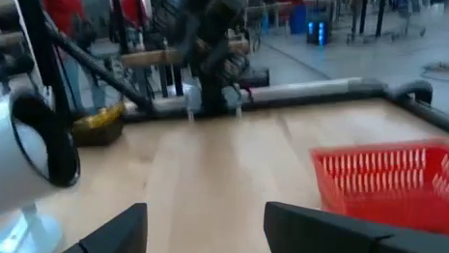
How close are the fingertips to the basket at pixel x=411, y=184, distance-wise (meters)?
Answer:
~0.375 m
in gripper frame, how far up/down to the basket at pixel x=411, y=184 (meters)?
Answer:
down by 0.099 m
